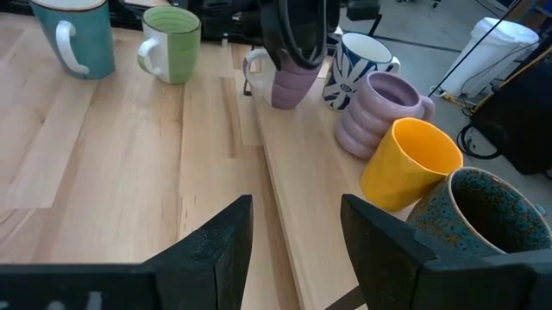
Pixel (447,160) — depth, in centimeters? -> 33.0
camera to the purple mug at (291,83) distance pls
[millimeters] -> 401
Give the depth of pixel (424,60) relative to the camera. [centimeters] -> 277.6
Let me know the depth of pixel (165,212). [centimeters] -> 34.7
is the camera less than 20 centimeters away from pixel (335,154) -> No
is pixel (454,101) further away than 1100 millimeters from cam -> Yes
